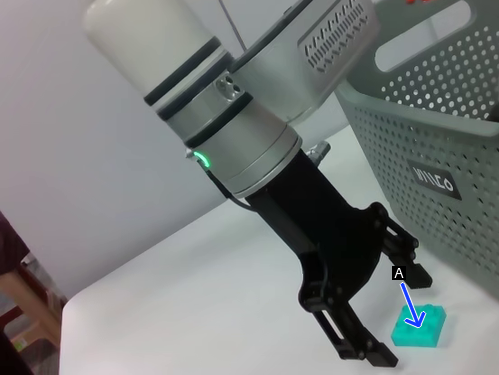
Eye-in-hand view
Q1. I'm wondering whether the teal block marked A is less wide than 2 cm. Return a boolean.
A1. false

